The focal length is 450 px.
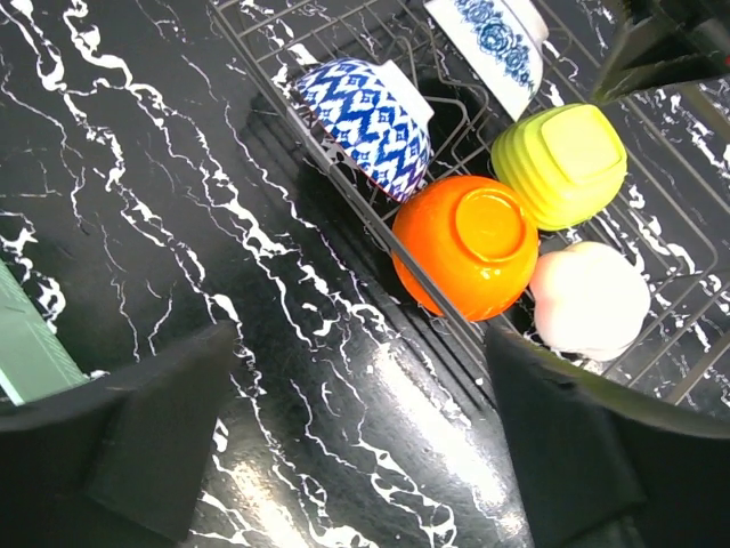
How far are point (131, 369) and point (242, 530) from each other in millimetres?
265

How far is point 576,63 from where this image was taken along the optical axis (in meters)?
0.452

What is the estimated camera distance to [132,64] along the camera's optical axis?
37.8 centimetres

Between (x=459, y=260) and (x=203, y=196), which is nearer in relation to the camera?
(x=459, y=260)

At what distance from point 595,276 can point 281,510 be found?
11.29 inches

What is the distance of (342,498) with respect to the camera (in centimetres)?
32.6

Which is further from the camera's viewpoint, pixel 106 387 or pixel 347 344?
pixel 347 344

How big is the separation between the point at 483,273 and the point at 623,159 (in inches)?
6.17

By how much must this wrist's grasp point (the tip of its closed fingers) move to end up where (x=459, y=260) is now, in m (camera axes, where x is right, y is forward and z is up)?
(0.065, 0.157, 0.031)

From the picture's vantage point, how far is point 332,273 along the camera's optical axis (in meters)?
0.363

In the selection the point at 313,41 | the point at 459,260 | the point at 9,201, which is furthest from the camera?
the point at 313,41

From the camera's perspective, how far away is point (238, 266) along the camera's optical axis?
1.157 feet

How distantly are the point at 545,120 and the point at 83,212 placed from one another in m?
0.370

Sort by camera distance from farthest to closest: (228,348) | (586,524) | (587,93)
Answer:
1. (587,93)
2. (228,348)
3. (586,524)

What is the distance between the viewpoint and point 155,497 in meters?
0.095

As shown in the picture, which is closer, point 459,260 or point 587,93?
point 459,260

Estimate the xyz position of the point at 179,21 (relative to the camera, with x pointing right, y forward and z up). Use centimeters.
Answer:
(-16.8, 39.4, 23.0)

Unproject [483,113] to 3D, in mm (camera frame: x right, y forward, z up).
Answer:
(110, 420, 156)

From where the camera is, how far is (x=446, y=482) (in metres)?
0.340

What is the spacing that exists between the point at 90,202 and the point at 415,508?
0.344 m

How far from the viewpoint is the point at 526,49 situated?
314 mm

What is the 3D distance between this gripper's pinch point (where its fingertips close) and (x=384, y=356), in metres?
0.210

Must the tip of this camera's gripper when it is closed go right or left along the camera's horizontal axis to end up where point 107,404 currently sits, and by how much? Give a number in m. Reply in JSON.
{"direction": "left", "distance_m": 0.044}

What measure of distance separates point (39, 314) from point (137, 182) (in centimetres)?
12.2

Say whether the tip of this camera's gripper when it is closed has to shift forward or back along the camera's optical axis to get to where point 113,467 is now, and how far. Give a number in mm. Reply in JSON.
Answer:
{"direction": "back", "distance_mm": 70}

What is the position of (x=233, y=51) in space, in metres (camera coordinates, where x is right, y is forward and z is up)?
(-0.120, 0.395, 0.203)

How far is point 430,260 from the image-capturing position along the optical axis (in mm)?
316
